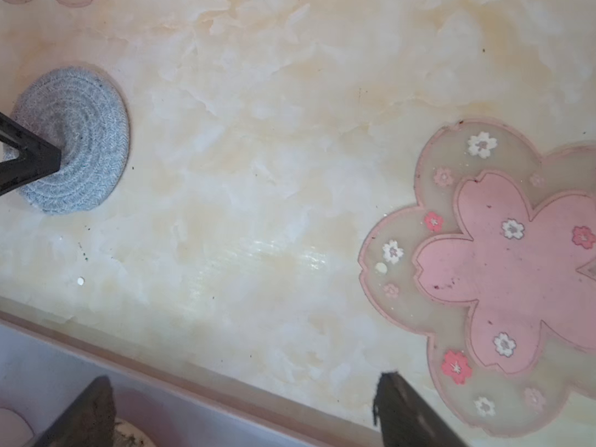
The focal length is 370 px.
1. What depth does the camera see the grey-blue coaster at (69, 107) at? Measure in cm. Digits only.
28.2
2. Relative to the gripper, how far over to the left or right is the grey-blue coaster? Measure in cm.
13.2 left
